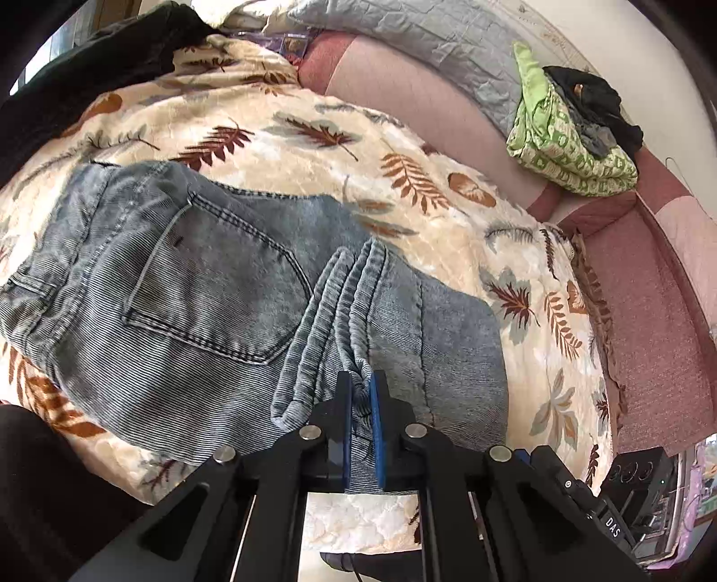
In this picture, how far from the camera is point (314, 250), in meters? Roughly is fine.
0.23
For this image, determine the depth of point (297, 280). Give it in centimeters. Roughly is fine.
21
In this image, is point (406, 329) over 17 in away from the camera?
Nope
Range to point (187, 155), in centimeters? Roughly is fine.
23
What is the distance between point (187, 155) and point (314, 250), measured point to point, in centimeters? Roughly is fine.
20
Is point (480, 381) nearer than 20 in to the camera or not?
Yep
